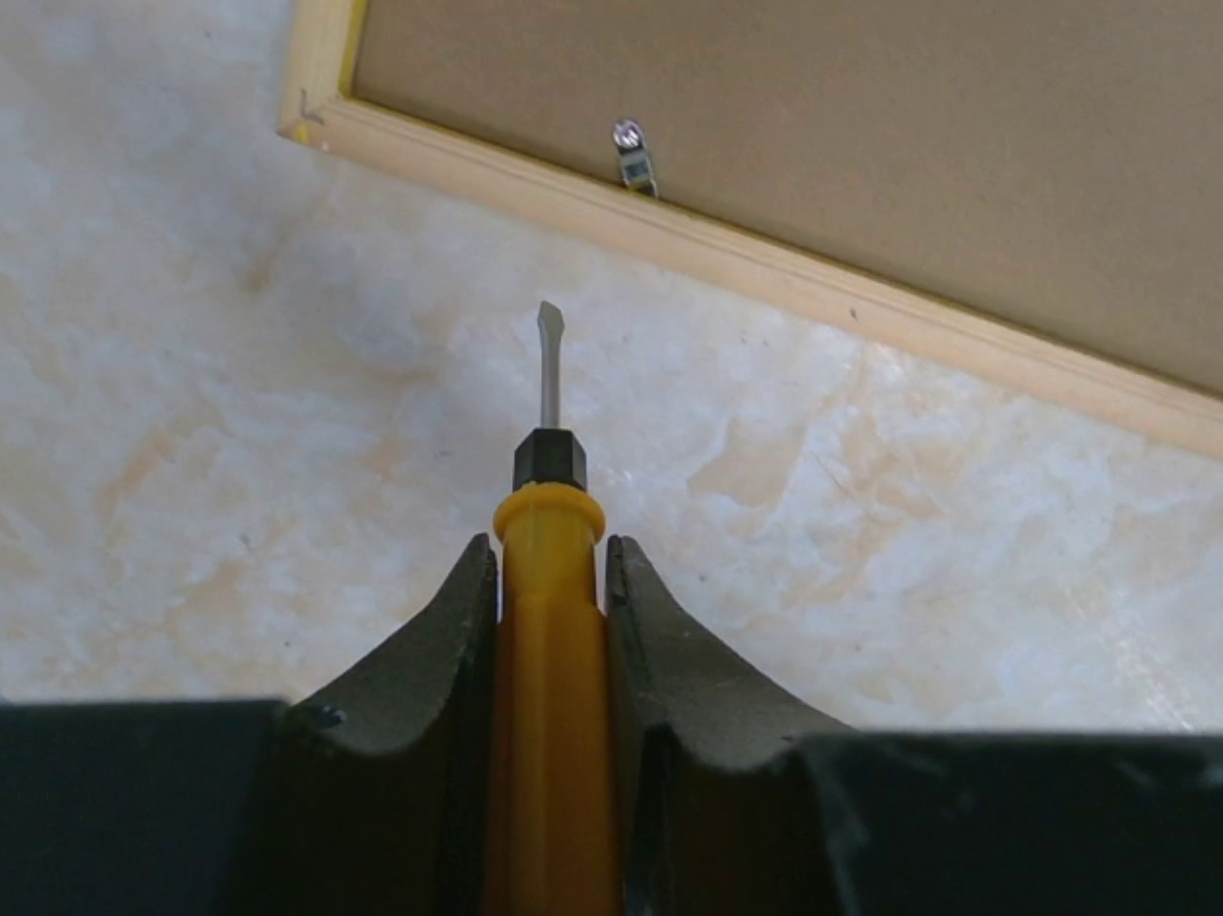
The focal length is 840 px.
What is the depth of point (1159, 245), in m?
0.219
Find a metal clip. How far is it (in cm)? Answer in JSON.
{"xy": [639, 179], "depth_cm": 23.1}
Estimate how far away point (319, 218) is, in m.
0.257
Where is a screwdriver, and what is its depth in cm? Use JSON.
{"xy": [554, 843], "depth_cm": 9.3}
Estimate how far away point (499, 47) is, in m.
0.222
